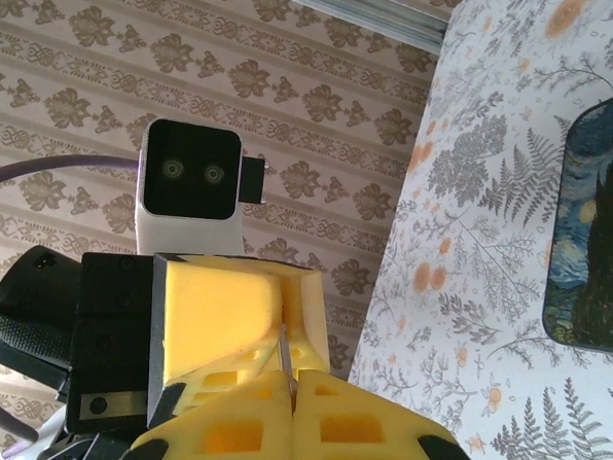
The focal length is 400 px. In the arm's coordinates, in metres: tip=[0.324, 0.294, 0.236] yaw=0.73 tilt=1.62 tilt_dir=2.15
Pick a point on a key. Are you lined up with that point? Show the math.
Key: pixel (283, 352)
Where the gripper would land, going straight down: right of the image
Offset right in the image ~ 0.005 m (measured in the arm's xy plane; from this camera angle, the point appears left of the landing spot)
Offset up in the image ~ 0.006 m
Image right, in the arm's axes = (cos(yaw), sin(yaw)) = (cos(0.73), sin(0.73)) = (0.745, 0.667)
Image up, in the arm's axes = (-sin(yaw), cos(yaw)) = (-0.667, 0.745)
Move = offset right * image right + offset up * image up = 0.005 * (0.745, 0.667) + 0.006 * (-0.667, 0.745) = (0.000, 0.008) m
Goal = tip + move = (0.324, 0.294) + (0.000, 0.008) = (0.324, 0.302) m
Distance to move = sqrt(0.000**2 + 0.008**2) = 0.008 m
Lined up (within 0.02 m)? 0.008 < 0.02, so yes
